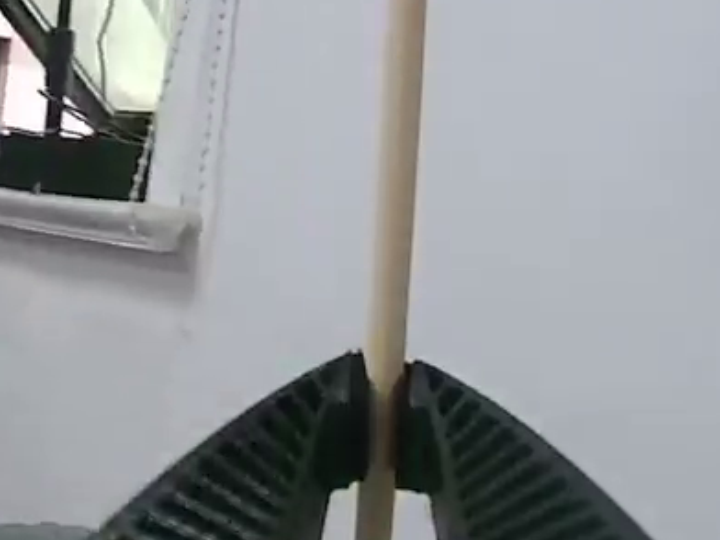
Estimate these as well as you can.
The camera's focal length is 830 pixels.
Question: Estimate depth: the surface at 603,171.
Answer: 16.0 inches

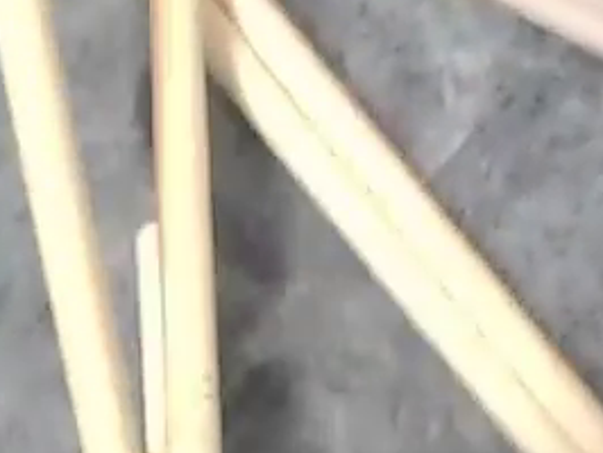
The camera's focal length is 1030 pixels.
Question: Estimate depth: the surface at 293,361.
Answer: 5.0 inches

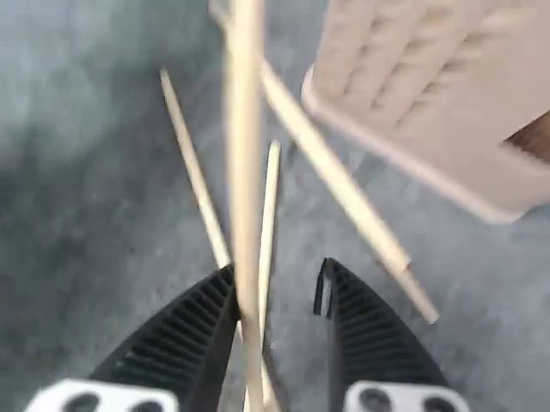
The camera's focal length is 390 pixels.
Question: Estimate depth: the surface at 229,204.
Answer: 7.9 inches

